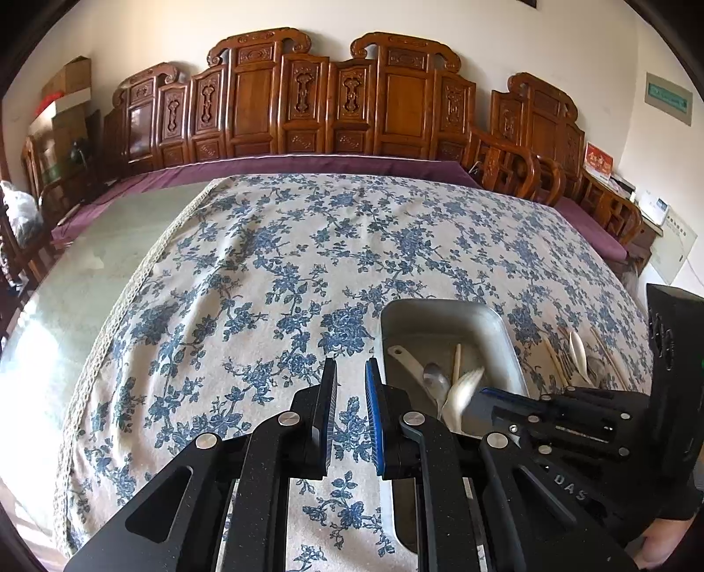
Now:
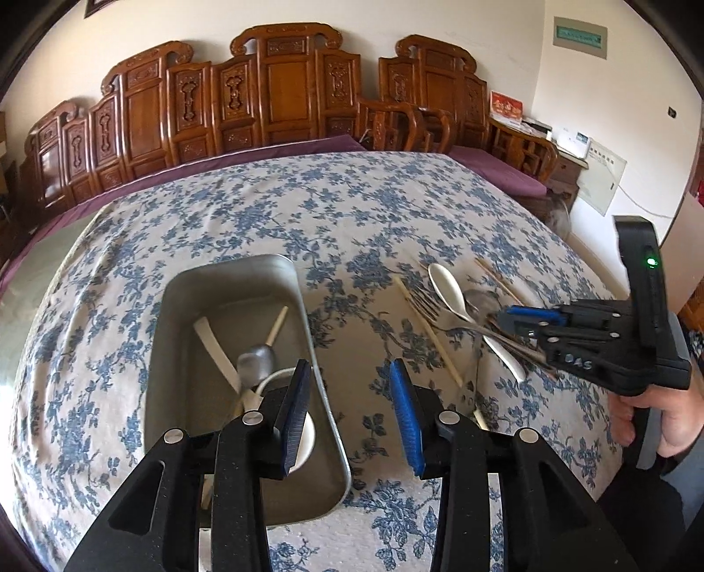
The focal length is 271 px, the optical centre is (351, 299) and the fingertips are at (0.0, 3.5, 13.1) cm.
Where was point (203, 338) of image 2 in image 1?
[407, 365]
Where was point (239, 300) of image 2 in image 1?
[426, 333]
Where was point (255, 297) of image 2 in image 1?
[443, 334]
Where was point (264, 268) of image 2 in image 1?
[466, 313]
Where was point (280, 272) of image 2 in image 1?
[481, 320]
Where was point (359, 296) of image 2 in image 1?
[521, 349]
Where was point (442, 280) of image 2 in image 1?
[575, 344]
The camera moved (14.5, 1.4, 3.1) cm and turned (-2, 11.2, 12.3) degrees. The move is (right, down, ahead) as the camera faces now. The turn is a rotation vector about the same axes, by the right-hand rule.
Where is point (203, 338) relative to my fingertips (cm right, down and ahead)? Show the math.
Same point in image 1: (407, 365)
Lens distortion: too large to triangulate
Depth by eye ≈ 20.2 cm
Right of the camera ≈ -12.4 cm
Down from the camera ≈ 3.3 cm
Offset = (right, down, depth) − fingertips = (-12.4, 3.3, 20.2) − (0.0, 3.5, 13.1) = (-12.4, -0.2, 7.1) cm
Would closing now pinch that exact spot? no
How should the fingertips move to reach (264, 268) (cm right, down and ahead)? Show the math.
Same point in image 1: (466, 313)
Lens distortion: too large to triangulate
Depth by eye ≈ 23.9 cm
Right of the camera ≈ -8.1 cm
Down from the camera ≈ -2.8 cm
Offset = (right, down, depth) − fingertips = (-8.1, -2.8, 23.9) − (0.0, 3.5, 13.1) = (-8.1, -6.3, 10.8) cm
Would closing now pinch that exact spot? no
